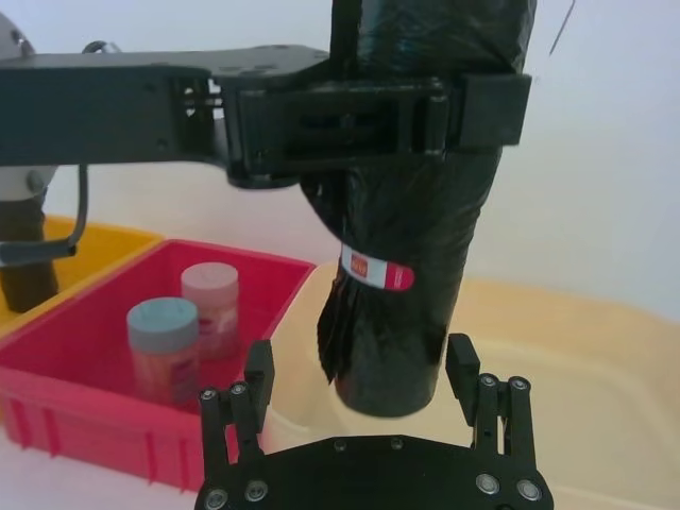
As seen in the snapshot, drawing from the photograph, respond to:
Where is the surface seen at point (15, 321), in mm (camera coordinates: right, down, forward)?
(-248, 51, 314)

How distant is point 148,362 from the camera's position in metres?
0.30

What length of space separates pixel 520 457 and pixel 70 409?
253 mm

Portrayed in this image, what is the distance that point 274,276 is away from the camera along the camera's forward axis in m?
0.46

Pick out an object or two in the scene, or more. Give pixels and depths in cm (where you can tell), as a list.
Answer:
- red-and-white label band [377, 271]
- garbage bag [408, 214]: 13.4 cm

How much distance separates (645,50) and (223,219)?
49.4 centimetres

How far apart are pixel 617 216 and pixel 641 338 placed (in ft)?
0.45

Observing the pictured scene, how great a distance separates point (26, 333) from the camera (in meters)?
0.30

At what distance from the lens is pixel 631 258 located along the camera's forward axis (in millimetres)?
485

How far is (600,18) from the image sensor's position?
1.300 feet

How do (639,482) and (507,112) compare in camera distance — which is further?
(639,482)

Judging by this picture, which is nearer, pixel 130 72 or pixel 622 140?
pixel 130 72

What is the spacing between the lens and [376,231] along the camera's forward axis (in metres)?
0.14

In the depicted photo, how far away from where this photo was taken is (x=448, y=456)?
0.354 feet

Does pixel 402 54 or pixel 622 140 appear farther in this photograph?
pixel 622 140

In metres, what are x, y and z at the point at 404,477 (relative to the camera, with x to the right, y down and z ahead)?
(0.015, 0.055, 0.102)

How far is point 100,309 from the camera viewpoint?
373 mm

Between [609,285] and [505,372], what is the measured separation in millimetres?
189
